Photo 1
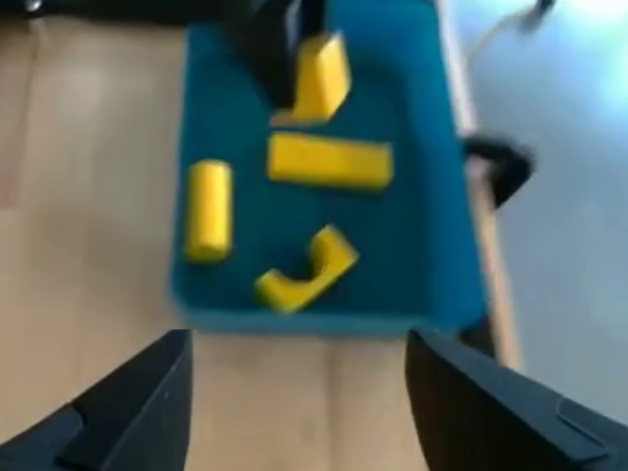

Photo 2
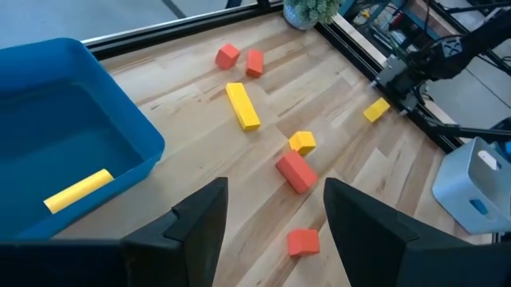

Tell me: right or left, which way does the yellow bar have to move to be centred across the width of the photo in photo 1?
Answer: Right
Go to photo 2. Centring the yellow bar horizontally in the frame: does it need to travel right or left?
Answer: Right
